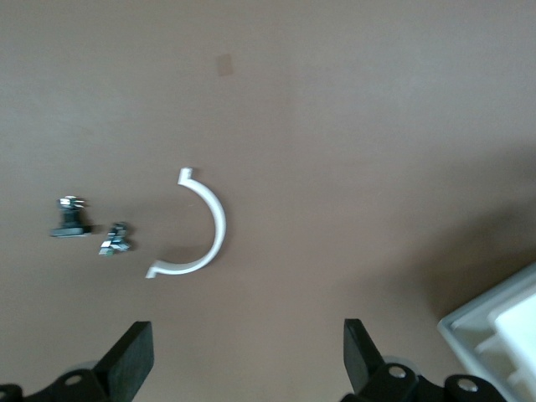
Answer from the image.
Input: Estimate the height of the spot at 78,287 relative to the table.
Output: 0.000 m.
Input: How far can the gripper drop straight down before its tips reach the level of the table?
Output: 0.377 m.
